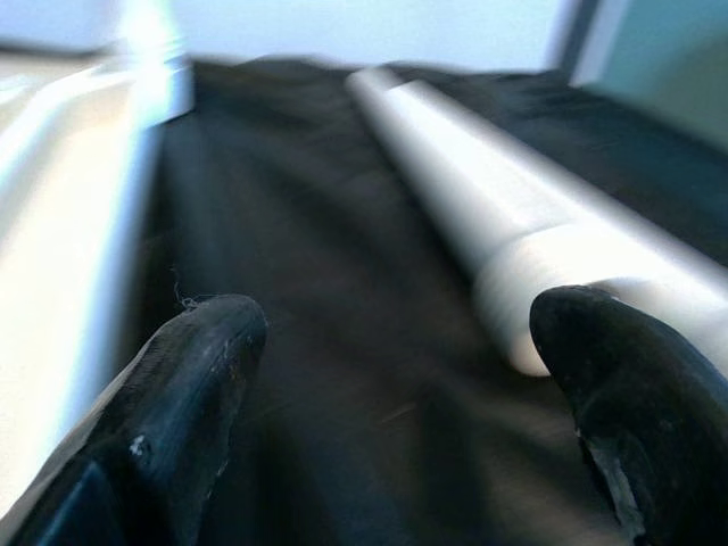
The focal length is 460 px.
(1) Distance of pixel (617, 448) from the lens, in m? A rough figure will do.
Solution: 0.07 m.
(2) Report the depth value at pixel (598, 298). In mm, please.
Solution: 84 mm.
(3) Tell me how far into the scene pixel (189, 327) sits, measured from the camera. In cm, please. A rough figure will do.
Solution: 7 cm.
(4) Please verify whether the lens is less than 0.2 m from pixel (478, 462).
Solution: Yes.
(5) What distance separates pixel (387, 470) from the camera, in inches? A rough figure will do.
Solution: 5 in.
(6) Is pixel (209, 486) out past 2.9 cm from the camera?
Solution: Yes.
